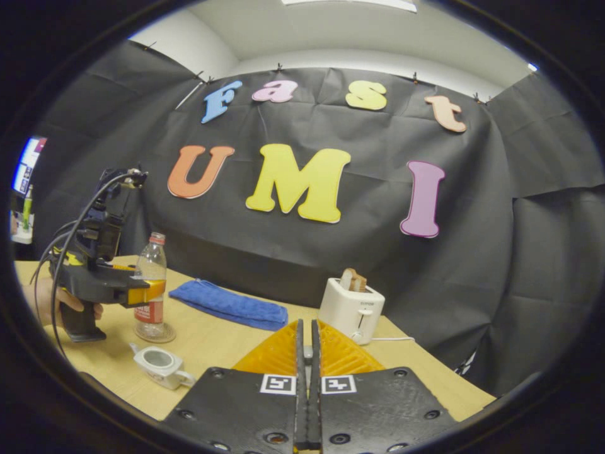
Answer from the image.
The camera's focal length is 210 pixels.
Does the camera see the table at 220,341 at a greater distance than pixel 346,270? Return JSON. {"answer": false}
Does the camera see pixel 443,330 at a greater distance than pixel 369,367? Return JSON. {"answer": true}
Does the camera see pixel 253,169 at a greater distance than pixel 338,239? Return JSON. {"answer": true}
Does the camera see pixel 310,142 at a greater distance than pixel 355,281? Return JSON. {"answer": true}
What's the as-the-crow-flies distance from pixel 355,281 to the table at 220,341? (Unit: cm) Return JSON. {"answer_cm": 39.4}
